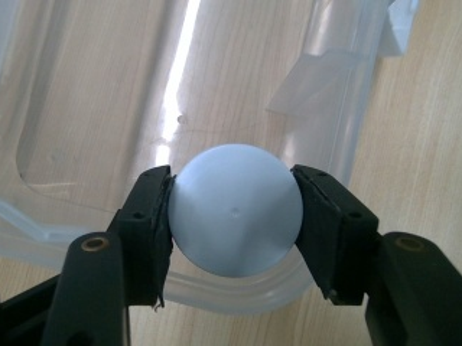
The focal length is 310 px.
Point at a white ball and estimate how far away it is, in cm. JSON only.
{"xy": [236, 205], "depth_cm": 8.6}
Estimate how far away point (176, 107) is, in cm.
21.1
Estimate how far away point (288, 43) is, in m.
0.209
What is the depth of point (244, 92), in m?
0.210
